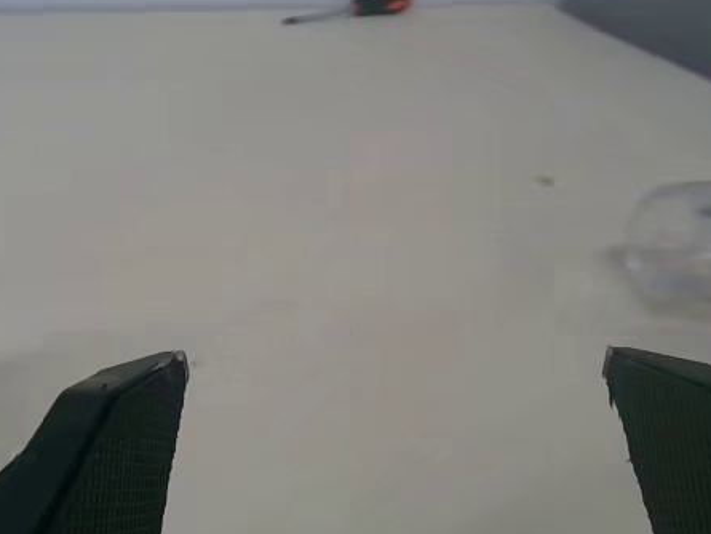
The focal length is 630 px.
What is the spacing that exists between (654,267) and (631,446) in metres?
0.318

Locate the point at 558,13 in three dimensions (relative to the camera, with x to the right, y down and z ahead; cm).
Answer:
(28.5, -35.4, 90.9)

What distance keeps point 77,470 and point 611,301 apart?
33.7 centimetres

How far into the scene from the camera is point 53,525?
0.058 m

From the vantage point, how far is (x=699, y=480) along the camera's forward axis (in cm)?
7.6

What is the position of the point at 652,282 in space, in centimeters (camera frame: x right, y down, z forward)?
(17.4, 0.9, 37.0)

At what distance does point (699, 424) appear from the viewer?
7.7 cm

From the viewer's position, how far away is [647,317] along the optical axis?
345 millimetres

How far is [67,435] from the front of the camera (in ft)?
0.221

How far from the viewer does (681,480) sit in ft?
0.263

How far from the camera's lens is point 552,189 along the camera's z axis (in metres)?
0.443

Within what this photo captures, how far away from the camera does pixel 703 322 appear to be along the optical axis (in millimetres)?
347

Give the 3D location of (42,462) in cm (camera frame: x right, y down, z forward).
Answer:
(-3.2, 2.0, 6.4)

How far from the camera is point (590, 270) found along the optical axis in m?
0.372
